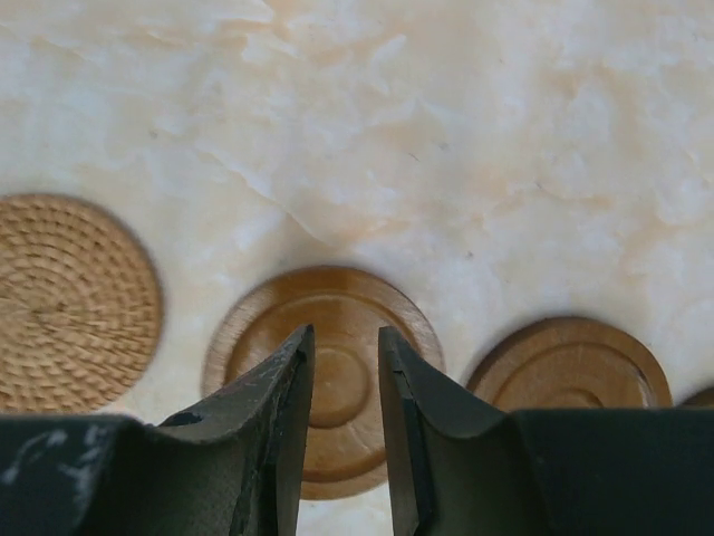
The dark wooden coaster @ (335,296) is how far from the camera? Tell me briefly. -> Seen from the camera, the dark wooden coaster @ (335,296) lies at a depth of 7.6 inches.
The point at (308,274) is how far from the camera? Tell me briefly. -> Seen from the camera, the point at (308,274) lies at a depth of 7.5 inches.
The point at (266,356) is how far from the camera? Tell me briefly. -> Seen from the camera, the point at (266,356) lies at a depth of 7.7 inches.
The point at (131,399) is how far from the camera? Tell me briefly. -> Seen from the camera, the point at (131,399) lies at a depth of 7.7 inches.
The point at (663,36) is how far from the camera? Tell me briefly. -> Seen from the camera, the point at (663,36) lies at a depth of 7.9 inches.
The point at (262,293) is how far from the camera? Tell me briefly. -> Seen from the camera, the point at (262,293) lies at a depth of 7.5 inches.
